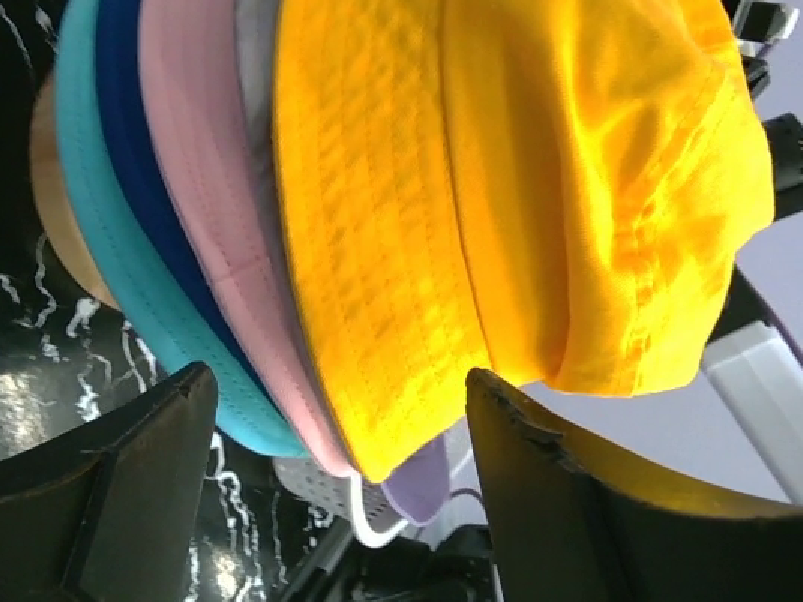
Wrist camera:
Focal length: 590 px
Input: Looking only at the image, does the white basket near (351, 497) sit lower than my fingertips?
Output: yes
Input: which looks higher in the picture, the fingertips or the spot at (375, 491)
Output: the fingertips
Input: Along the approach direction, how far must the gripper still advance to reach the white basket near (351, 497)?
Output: 2.6 in
